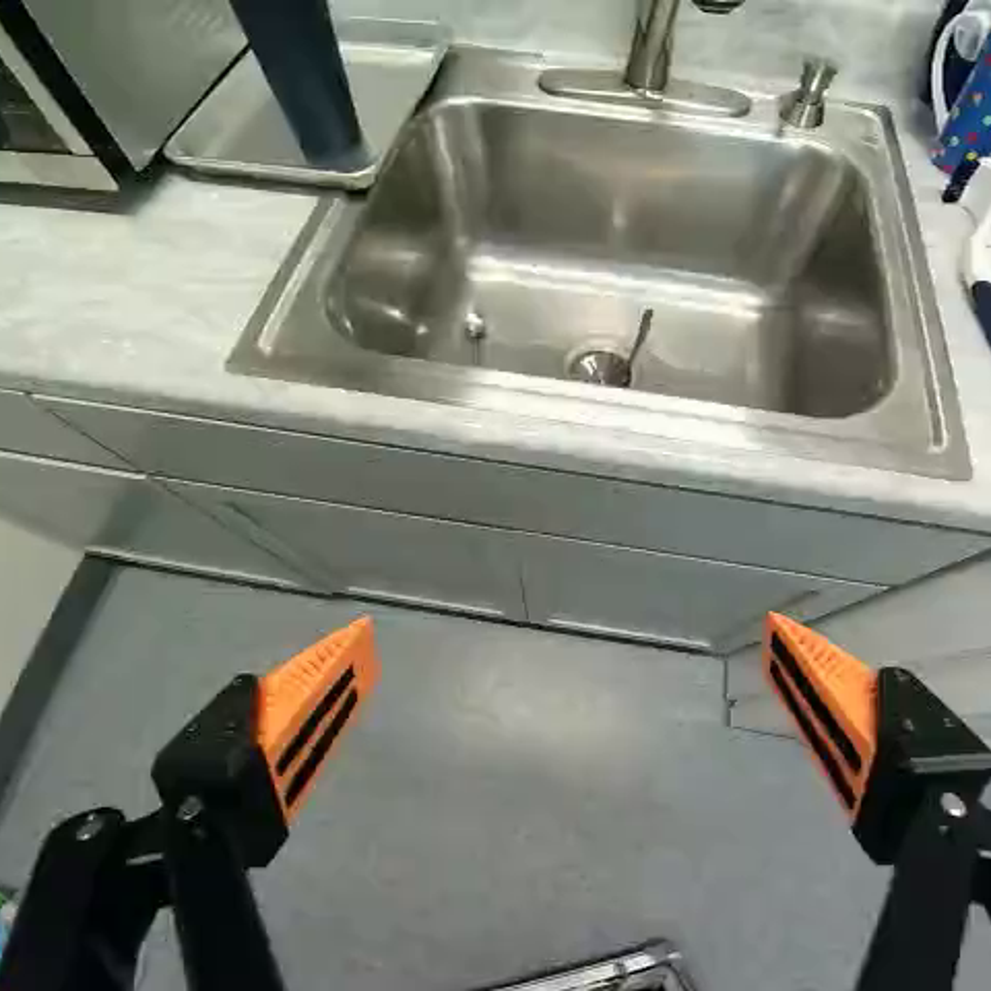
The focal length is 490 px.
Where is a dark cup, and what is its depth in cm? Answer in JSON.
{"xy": [302, 79], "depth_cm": 41.6}
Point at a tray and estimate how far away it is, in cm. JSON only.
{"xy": [387, 87], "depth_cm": 54.2}
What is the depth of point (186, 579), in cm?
105.6
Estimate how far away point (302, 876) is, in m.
0.87
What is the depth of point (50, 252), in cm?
44.7
